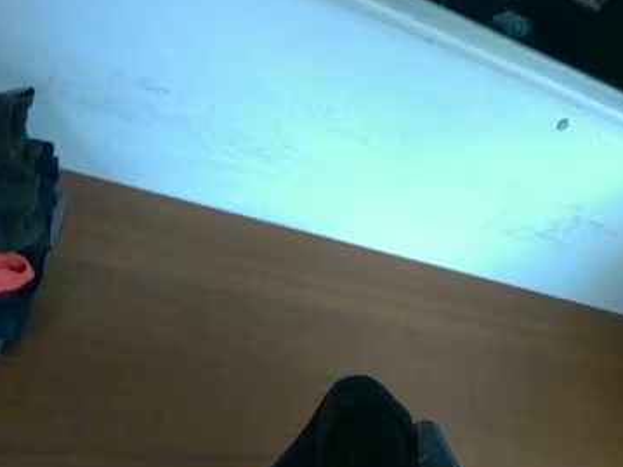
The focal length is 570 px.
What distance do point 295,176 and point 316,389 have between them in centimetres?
30.3

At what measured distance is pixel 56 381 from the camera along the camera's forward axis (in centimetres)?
62.7

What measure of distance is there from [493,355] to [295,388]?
0.35m

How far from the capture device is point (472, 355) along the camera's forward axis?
33.62 inches

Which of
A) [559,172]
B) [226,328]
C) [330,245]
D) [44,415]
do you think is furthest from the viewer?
[330,245]

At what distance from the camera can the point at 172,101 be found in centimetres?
74.9

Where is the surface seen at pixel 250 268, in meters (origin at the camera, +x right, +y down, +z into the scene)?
(-0.081, 0.049, 0.819)

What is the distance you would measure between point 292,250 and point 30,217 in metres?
0.35

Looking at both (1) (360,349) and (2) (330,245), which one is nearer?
(1) (360,349)

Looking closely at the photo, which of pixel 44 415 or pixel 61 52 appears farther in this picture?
pixel 61 52

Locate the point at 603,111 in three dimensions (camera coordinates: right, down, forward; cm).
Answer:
(41.0, -17.3, 74.3)

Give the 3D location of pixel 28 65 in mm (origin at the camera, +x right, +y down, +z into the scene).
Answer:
(-321, -194, 722)

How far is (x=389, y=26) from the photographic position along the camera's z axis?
671 mm

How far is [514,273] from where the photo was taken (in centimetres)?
98.2

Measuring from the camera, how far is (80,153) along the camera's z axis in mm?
808

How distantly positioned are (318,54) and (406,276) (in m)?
0.39

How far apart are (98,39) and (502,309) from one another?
2.373ft

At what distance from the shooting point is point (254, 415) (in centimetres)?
66.9

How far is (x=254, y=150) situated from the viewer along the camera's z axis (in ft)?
2.63

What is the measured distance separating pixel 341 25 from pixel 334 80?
0.07 metres

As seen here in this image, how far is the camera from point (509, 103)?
0.74 metres

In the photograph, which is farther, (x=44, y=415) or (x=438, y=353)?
(x=438, y=353)

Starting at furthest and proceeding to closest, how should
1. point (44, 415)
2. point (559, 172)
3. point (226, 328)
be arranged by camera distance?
point (559, 172) > point (226, 328) > point (44, 415)
